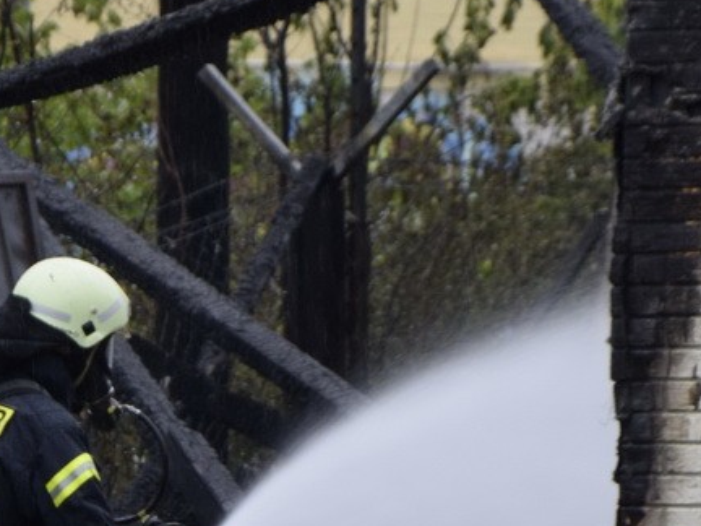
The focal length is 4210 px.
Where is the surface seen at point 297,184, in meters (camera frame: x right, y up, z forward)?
(-0.20, 0.30, 15.89)

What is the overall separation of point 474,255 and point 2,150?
376cm

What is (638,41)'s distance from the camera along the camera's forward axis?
10.1 m

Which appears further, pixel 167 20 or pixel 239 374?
pixel 239 374

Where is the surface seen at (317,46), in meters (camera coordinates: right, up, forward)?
(-0.17, 1.11, 21.63)

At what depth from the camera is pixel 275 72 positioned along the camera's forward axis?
2263 centimetres

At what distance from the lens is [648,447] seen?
33.3 feet

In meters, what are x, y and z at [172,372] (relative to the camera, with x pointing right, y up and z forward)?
(-0.65, -0.40, 15.36)

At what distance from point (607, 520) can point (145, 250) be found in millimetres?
2249

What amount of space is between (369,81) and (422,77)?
4.20 meters

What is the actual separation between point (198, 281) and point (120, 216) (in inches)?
265

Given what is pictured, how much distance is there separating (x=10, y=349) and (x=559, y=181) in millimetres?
12464

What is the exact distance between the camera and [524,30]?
162 ft

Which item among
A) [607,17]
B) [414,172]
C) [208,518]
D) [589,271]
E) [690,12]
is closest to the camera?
[690,12]

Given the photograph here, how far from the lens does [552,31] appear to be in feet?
87.2

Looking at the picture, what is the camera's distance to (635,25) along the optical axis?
10.1 metres

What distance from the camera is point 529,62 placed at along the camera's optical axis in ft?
164

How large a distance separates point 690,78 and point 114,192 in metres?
11.6

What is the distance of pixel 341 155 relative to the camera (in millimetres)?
15786

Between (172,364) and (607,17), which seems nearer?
(172,364)

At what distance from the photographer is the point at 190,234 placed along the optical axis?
16.7 m

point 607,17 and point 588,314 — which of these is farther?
point 607,17

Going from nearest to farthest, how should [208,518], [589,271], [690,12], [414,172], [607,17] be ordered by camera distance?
1. [690,12]
2. [208,518]
3. [589,271]
4. [414,172]
5. [607,17]
